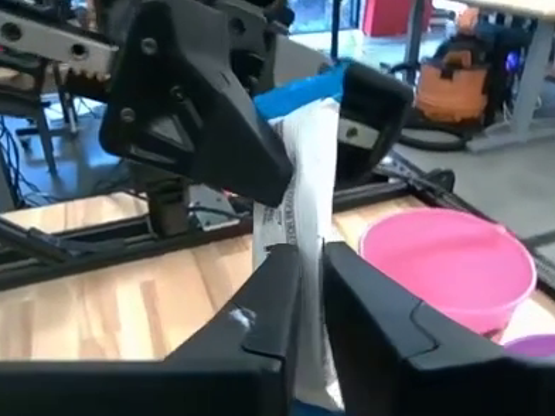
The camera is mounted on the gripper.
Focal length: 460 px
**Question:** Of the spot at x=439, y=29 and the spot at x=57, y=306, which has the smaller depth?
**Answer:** the spot at x=57, y=306

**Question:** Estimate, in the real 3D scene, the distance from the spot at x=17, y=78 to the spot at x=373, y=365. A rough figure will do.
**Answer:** about 16 centimeters

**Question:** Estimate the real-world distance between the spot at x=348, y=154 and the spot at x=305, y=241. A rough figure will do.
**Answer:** about 13 centimeters

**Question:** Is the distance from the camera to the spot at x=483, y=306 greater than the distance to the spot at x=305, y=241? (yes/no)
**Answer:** yes

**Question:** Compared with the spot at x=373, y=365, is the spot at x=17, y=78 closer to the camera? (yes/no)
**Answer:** no

